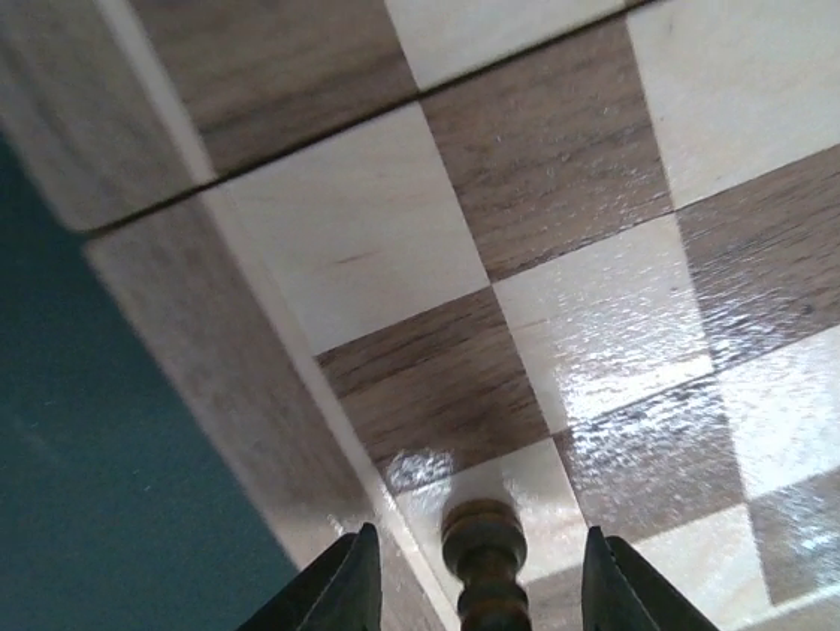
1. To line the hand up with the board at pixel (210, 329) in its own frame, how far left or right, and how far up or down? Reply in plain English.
You'd move 1.7in left and 1.4in up.
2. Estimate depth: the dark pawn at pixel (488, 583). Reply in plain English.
About 3.6in.
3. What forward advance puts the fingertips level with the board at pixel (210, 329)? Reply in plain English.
0.4in ahead.
